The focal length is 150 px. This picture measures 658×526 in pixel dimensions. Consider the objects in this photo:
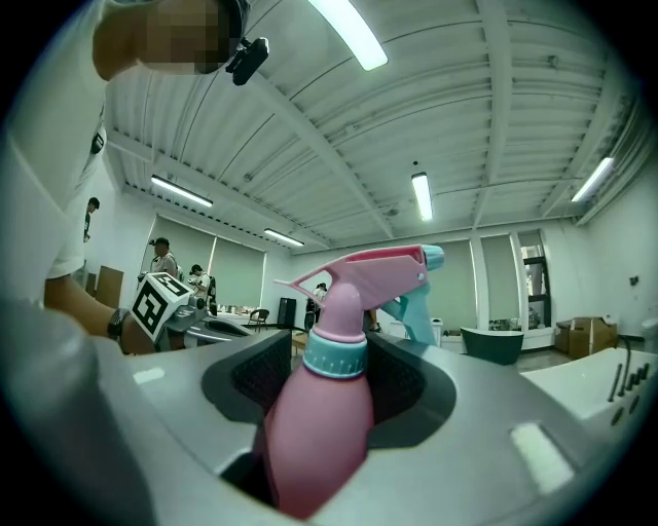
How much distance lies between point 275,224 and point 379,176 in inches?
117.33

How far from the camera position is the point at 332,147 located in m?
1.68

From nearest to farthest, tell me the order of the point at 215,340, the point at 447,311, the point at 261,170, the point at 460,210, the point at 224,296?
the point at 215,340 < the point at 261,170 < the point at 460,210 < the point at 447,311 < the point at 224,296

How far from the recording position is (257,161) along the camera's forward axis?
1936mm

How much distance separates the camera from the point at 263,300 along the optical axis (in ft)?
16.29

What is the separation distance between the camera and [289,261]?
229.09 inches

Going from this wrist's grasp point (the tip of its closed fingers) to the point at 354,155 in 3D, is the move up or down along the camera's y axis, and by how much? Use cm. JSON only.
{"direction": "up", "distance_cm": 139.0}

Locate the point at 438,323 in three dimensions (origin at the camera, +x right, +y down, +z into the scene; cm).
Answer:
(209.8, 125.0, 251.3)

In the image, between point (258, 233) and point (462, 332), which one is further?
point (258, 233)

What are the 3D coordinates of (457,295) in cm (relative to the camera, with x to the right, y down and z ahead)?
(284.8, 82.9, 286.0)

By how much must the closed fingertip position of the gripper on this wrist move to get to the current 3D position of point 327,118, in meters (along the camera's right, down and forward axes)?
(-0.014, -1.542, 1.220)

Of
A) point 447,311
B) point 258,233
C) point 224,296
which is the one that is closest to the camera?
point 447,311

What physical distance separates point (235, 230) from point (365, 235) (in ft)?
12.93

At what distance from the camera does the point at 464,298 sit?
8.993 feet

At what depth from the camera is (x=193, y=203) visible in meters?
3.01

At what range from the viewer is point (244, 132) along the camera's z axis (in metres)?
1.44

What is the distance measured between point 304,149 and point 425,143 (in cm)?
149.1

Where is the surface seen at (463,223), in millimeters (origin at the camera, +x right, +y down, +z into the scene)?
(2989, -781, 2810)

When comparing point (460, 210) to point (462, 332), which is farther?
point (460, 210)

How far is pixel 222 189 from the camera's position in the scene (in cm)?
238.0

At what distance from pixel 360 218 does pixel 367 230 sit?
67.5 centimetres

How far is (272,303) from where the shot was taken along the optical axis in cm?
518.6

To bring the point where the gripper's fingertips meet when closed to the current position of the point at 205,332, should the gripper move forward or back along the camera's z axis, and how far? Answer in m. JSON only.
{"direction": "forward", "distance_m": 0.066}

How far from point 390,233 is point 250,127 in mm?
3370

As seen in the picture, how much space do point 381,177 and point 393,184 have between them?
25.5cm

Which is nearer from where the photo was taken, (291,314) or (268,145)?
(268,145)

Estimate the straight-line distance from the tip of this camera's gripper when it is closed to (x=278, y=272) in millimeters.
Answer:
5658
